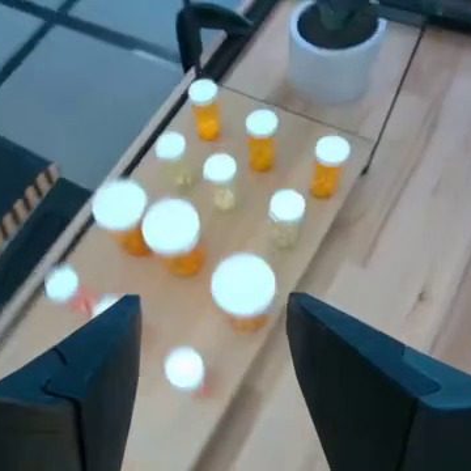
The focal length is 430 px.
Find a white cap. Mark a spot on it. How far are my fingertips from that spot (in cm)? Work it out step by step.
Where the fingertips would meet: at (213, 314), depth ≈ 11.0 cm
White cap: at (244, 288), depth ≈ 29.8 cm
Forward = object depth - fingertip depth = 29.8 - 11.0 = 18.8 cm
Right of the fingertips ≈ 3.9 cm
Down from the fingertips ≈ 1.5 cm
Distance = √(forward² + right² + down²) = √(18.8² + 3.9² + 1.5²) = 19.3 cm
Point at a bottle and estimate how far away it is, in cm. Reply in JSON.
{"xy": [220, 165], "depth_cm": 34.4}
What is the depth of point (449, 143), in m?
0.428
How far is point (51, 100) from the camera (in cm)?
169.3
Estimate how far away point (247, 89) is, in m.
0.504
